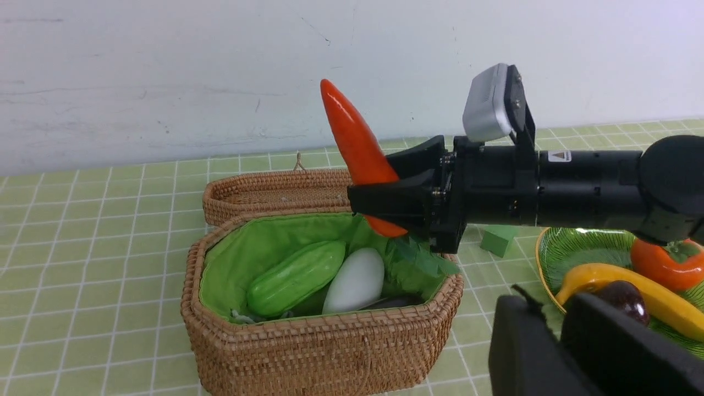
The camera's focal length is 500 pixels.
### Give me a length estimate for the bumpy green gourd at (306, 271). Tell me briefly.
Measured along its longest side, the bumpy green gourd at (306, 271) is about 0.125 meters.

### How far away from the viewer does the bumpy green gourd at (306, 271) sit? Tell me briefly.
From the viewpoint of this photo, the bumpy green gourd at (306, 271) is 0.529 meters away.

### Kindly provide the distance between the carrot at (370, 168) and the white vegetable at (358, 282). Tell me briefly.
From the carrot at (370, 168) to the white vegetable at (358, 282) it is 0.189 meters.

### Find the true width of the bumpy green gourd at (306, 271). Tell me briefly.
The span of the bumpy green gourd at (306, 271) from edge to edge is 0.047 meters.

